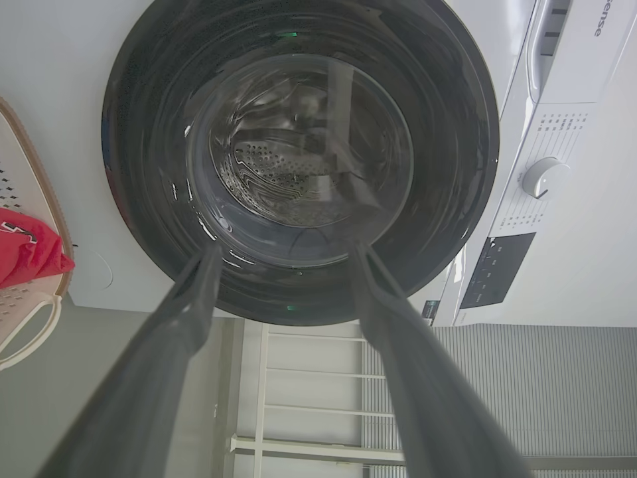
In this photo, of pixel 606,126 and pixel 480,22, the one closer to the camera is pixel 480,22.
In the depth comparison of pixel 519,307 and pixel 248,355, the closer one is pixel 519,307.
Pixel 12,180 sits 39 centimetres from the camera.
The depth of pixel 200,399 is 150 centimetres.
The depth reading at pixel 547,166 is 45 centimetres.
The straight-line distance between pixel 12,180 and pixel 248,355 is 190 centimetres.
